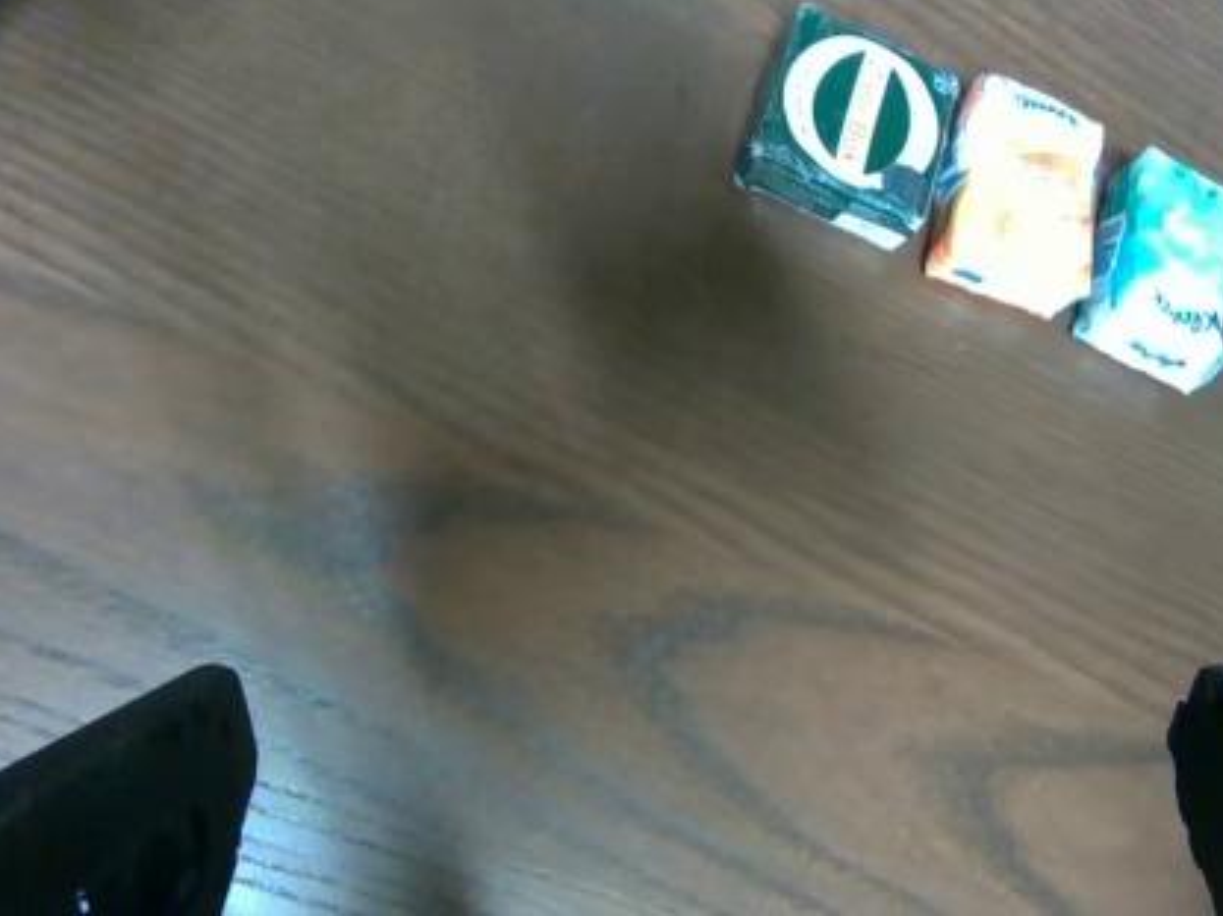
Need depth of the green pack at (853,119) from the camera. Give it in meters. Digits only. -> 0.313
What would you say the width of the green pack at (853,119) is? Give it in meters. Digits only. -> 0.062
